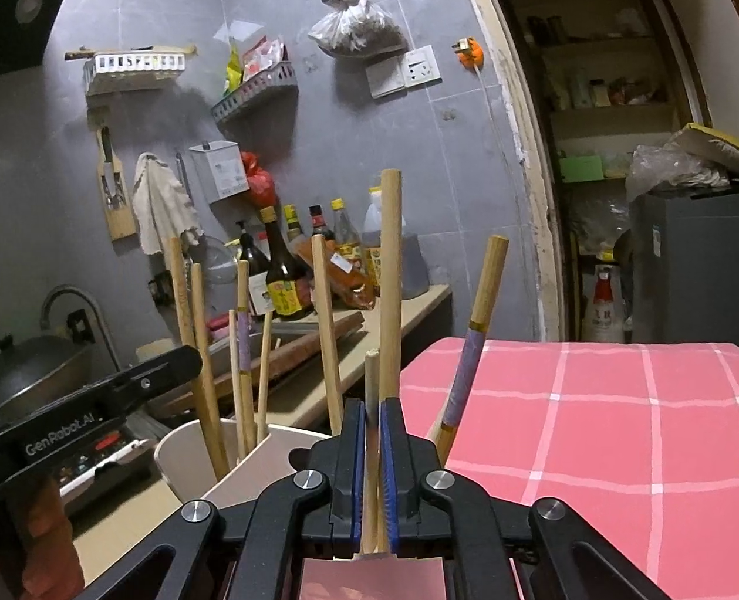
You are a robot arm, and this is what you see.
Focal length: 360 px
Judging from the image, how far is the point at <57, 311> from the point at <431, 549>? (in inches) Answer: Approximately 31.5 inches.
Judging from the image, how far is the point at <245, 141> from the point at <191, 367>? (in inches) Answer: Approximately 39.1 inches.
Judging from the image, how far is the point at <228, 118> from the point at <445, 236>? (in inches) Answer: Approximately 27.4 inches.
